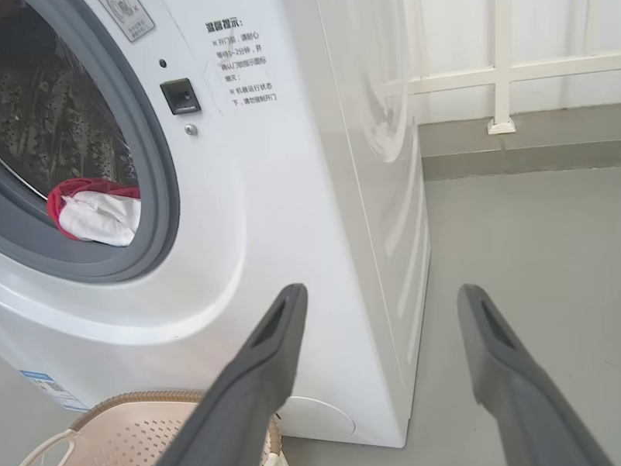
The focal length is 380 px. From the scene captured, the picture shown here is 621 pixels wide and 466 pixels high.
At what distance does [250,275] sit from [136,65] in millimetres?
164

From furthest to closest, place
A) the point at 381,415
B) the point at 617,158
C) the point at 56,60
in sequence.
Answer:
1. the point at 617,158
2. the point at 56,60
3. the point at 381,415

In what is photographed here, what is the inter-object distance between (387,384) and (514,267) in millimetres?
439

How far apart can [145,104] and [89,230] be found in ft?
0.768

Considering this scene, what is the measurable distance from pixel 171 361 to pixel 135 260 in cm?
13.8

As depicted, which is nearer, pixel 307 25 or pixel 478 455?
pixel 307 25

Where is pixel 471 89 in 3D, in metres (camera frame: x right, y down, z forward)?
(0.462, -0.414, 1.069)

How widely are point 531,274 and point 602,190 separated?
352 mm

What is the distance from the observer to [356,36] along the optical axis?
311mm

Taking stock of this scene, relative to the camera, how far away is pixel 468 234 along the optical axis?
0.795 meters

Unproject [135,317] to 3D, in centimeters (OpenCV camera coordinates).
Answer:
(-19.2, 9.5, 44.8)

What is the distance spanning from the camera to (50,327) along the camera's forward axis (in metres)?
0.486

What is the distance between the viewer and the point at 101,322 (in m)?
0.473

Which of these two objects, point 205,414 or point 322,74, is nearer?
point 205,414

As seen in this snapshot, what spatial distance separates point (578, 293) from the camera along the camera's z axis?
572mm

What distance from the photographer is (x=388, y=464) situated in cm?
44.7

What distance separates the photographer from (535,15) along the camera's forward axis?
2.994 feet

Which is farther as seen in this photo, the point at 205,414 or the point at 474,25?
the point at 474,25

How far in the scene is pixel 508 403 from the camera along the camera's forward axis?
6.8 centimetres

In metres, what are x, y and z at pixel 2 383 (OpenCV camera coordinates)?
(-0.630, 0.311, 0.838)

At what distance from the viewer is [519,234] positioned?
2.449ft

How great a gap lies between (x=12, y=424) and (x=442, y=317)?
790mm

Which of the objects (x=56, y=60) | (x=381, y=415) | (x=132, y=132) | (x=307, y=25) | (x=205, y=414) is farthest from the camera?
(x=56, y=60)
